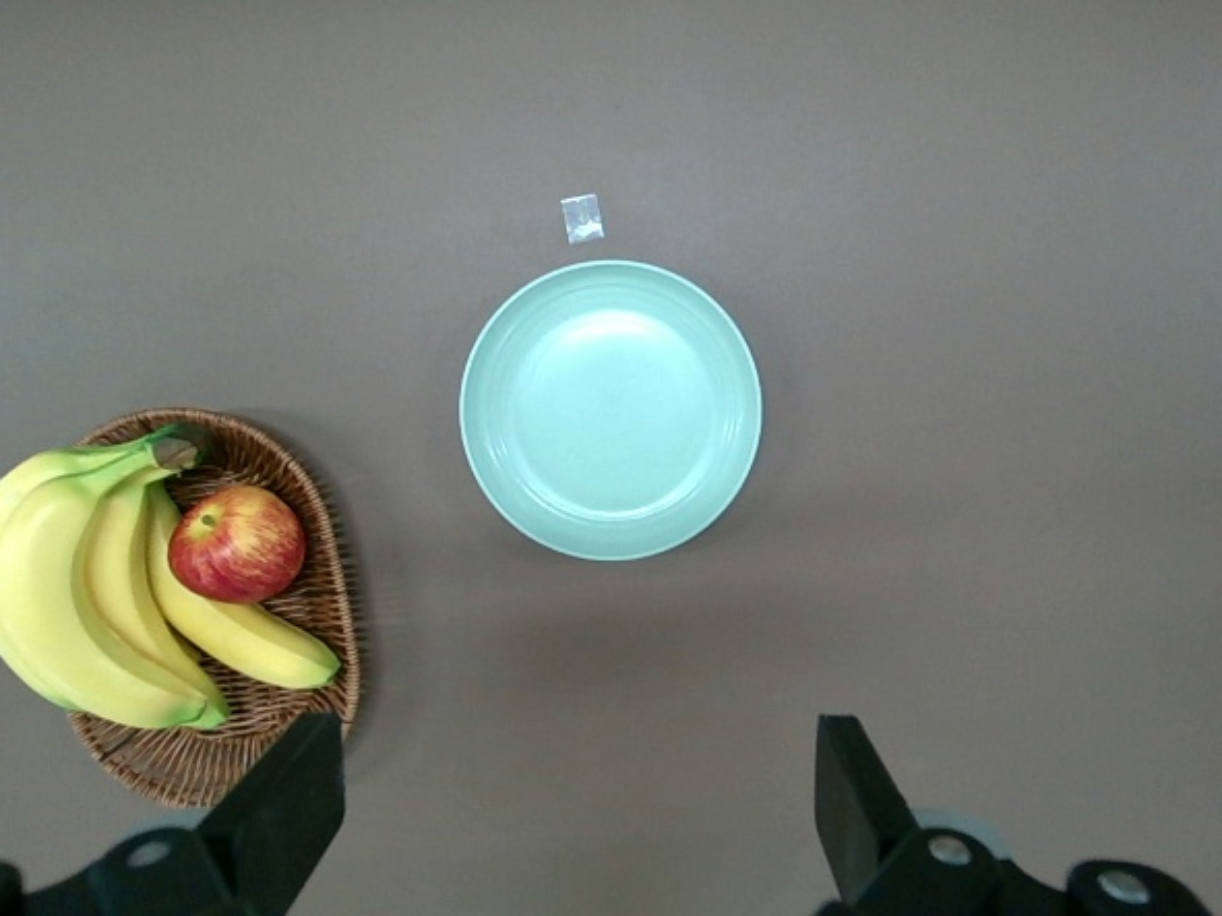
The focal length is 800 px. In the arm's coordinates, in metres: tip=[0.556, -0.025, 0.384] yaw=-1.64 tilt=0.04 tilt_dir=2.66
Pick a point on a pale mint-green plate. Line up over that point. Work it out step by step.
Pale mint-green plate: pixel (611, 387)
Spot straight below the gripper: (626, 451)
Offset right in the image ≈ -0.010 m
Offset up in the image ≈ 0.043 m
Image right, in the arm's axes = (cos(yaw), sin(yaw)) = (cos(-1.64), sin(-1.64)) = (-0.069, -0.998)
Image up, in the arm's axes = (-sin(yaw), cos(yaw)) = (0.998, -0.069)
Move = offset right × image right + offset up × image up = -0.010 × (-0.069, -0.998) + 0.043 × (0.998, -0.069) = (0.044, 0.007) m
Goal = tip + move = (0.556, -0.025) + (0.044, 0.007) = (0.600, -0.018) m
Distance to move = √(0.044² + 0.007²) = 0.045 m
Lined up before the move (within 0.02 m)? 0.045 ≥ 0.02, so no
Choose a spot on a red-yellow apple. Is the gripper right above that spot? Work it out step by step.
Red-yellow apple: pixel (238, 542)
Spot straight below the gripper: (626, 451)
Offset right in the image ≈ -0.239 m
Offset up in the image ≈ -0.045 m
Image right, in the arm's axes = (cos(yaw), sin(yaw)) = (cos(-1.64), sin(-1.64)) = (-0.069, -0.998)
Image up, in the arm's axes = (-sin(yaw), cos(yaw)) = (0.998, -0.069)
Move = offset right × image right + offset up × image up = -0.239 × (-0.069, -0.998) + (-0.045) × (0.998, -0.069) = (-0.028, 0.242) m
Goal = tip + move = (0.556, -0.025) + (-0.028, 0.242) = (0.528, 0.217) m
Distance to move = √((-0.028)² + 0.242²) = 0.244 m
Lined up (within 0.02 m)? 0.244 ≥ 0.02, so no
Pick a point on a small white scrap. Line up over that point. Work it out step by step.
Small white scrap: pixel (582, 218)
Spot straight below the gripper: (626, 451)
Offset right in the image ≈ -0.027 m
Offset up in the image ≈ 0.157 m
Image right, in the arm's axes = (cos(yaw), sin(yaw)) = (cos(-1.64), sin(-1.64)) = (-0.069, -0.998)
Image up, in the arm's axes = (-sin(yaw), cos(yaw)) = (0.998, -0.069)
Move = offset right × image right + offset up × image up = -0.027 × (-0.069, -0.998) + 0.157 × (0.998, -0.069) = (0.159, 0.016) m
Goal = tip + move = (0.556, -0.025) + (0.159, 0.016) = (0.715, -0.009) m
Distance to move = √(0.159² + 0.016²) = 0.160 m
Lined up before the move (within 0.02 m)? 0.160 ≥ 0.02, so no
